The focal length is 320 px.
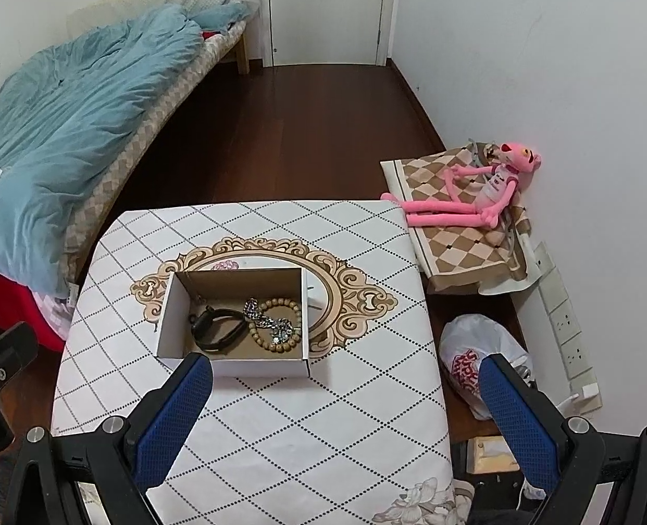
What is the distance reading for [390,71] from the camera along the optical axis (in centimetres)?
207.3

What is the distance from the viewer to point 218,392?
0.366 metres

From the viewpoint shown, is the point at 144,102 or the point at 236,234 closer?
the point at 236,234

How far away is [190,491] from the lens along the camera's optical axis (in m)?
0.286

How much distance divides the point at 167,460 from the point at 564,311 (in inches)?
31.30

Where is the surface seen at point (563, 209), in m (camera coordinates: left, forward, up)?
(-0.556, 0.589, 0.125)

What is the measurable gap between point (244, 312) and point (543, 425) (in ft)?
1.320

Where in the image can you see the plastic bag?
[473, 363]

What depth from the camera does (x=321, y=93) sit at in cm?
178.2

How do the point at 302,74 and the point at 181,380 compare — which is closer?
the point at 181,380

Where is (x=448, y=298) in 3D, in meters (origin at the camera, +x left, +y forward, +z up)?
(-0.372, 0.904, -0.109)

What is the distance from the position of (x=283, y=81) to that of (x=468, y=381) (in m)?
2.065

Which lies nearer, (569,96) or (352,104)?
(569,96)

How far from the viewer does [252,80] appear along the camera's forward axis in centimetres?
194.2

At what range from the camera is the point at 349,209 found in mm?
549

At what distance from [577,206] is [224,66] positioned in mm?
2418

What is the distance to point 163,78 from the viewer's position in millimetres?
842

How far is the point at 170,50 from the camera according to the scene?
0.903m
